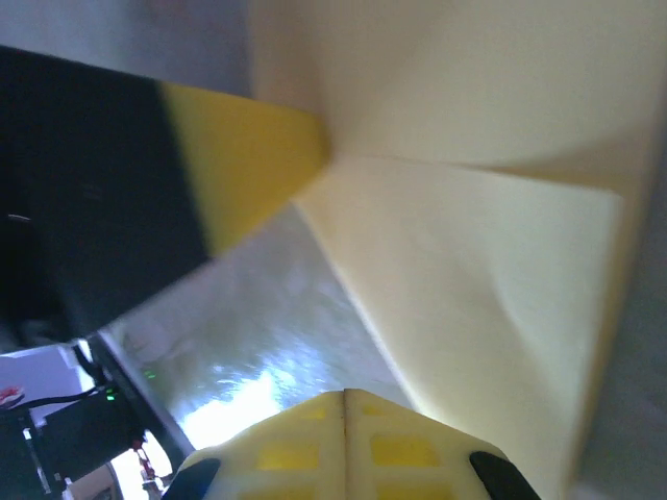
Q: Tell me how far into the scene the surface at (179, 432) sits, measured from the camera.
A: It's 304 millimetres away.
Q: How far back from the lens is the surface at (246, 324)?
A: I'd say 169 millimetres.
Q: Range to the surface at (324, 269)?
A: Somewhere near 121 millimetres.
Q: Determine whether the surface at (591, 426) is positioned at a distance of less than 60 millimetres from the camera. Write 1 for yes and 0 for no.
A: 0
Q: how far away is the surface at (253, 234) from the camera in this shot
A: Around 144 millimetres.
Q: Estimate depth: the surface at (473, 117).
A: Somewhere near 76 millimetres.
